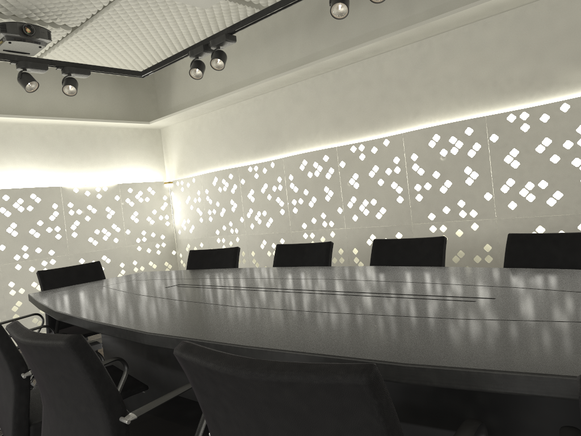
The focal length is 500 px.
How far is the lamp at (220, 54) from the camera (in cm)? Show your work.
Edges: (231, 34), (214, 69)
True span ~ 24.4 cm
Span in pixels = sqrt((231 - 214)**2 + (69 - 34)**2) = 39 px
Distance = focal length * true span / span in pixels = 500 * 24.4 / 39 = 312.8 cm
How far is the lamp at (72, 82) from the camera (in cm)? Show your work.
Edges: (72, 67), (72, 96)
True span ~ 19.8 cm
Span in pixels = 96 - 67 = 29 px
Distance = focal length * true span / span in pixels = 500 * 19.8 / 29 = 341.4 cm
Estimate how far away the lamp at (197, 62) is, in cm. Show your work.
Edges: (207, 44), (194, 79)
True span ~ 24.5 cm
Span in pixels = sqrt((207 - 194)**2 + (79 - 44)**2) = 37 px
Distance = focal length * true span / span in pixels = 500 * 24.5 / 37 = 331.1 cm
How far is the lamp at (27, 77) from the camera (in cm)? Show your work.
Edges: (16, 69), (48, 69)
True span ~ 20.0 cm
Span in pixels = 48 - 16 = 32 px
Distance = focal length * true span / span in pixels = 500 * 20.0 / 32 = 312.5 cm
